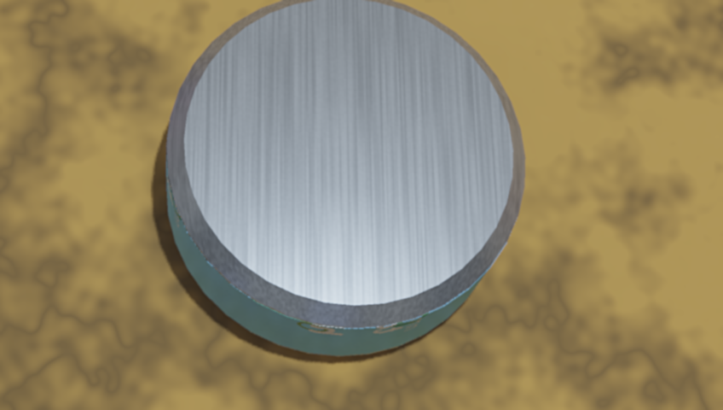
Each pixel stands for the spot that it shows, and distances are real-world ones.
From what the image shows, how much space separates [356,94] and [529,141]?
6.2 centimetres

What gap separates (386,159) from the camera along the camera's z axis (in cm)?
30.4

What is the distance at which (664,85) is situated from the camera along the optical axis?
362 millimetres

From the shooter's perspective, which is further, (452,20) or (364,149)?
(452,20)

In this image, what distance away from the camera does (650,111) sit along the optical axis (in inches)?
14.10

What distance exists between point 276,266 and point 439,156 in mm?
47

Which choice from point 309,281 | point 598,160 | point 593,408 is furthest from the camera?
point 598,160

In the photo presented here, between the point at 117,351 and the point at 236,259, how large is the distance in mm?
46

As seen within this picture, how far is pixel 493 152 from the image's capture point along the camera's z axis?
0.309 m

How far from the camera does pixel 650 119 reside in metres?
0.357

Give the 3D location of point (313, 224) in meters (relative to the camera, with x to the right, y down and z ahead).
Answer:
(-0.011, 0.004, 0.296)

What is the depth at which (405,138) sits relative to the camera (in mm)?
307

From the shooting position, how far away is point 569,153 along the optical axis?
35.0 cm

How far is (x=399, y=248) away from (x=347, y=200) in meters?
0.016

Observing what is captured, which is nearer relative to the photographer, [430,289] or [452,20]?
[430,289]

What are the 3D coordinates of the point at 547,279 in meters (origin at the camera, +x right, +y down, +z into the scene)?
(0.048, 0.019, 0.337)

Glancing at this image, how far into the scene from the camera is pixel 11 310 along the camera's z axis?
1.036 ft
